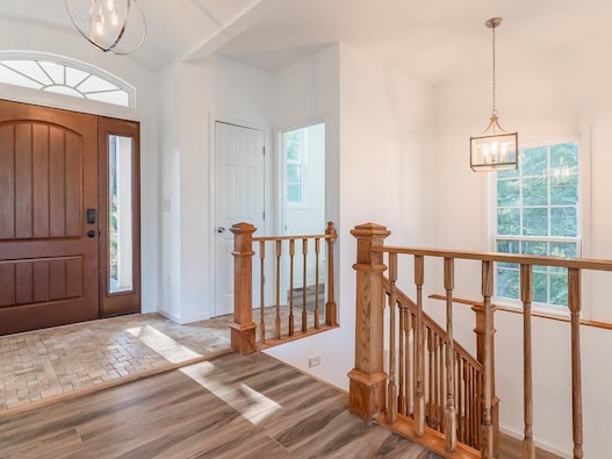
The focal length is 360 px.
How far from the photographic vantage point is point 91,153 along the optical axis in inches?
140

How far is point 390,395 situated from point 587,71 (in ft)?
12.4

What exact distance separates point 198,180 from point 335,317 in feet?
6.26

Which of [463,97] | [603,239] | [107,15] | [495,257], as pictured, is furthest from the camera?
[463,97]

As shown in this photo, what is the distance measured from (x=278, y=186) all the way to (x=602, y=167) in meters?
3.30

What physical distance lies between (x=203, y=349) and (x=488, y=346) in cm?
212

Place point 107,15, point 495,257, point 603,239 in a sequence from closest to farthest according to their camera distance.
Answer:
point 495,257 → point 107,15 → point 603,239

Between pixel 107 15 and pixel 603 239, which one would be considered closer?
pixel 107 15

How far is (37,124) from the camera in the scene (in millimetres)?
3278

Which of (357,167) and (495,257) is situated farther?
(357,167)

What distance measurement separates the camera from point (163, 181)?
3.87 meters

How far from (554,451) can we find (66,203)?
5345 mm

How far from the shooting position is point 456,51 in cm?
379

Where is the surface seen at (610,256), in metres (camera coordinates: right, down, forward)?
(2.93, 0.26, 3.43)

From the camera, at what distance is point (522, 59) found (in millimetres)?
3916

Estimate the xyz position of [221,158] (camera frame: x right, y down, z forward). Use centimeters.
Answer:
(-89, -74, 383)

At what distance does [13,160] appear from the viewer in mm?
3176

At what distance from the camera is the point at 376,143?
12.8 feet

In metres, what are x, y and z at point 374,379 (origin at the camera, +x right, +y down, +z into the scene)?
(0.36, 0.78, 1.91)

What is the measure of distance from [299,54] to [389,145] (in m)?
1.38

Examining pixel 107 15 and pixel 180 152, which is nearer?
pixel 107 15

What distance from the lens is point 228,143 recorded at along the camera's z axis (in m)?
3.89

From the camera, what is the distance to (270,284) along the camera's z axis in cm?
421
